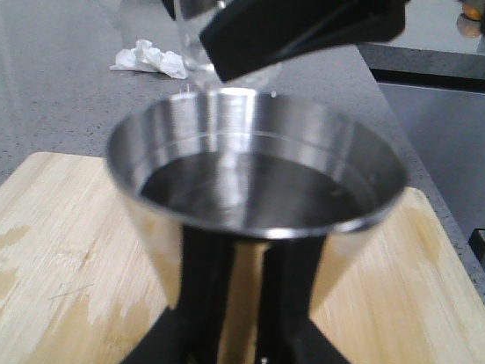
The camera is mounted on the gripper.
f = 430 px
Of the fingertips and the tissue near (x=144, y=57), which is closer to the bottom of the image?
the fingertips

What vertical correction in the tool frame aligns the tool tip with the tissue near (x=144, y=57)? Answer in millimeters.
43 mm up

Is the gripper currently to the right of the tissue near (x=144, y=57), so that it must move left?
yes

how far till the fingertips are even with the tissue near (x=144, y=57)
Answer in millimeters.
~415 mm

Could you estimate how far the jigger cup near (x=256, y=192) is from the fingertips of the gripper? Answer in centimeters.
~4.1 cm

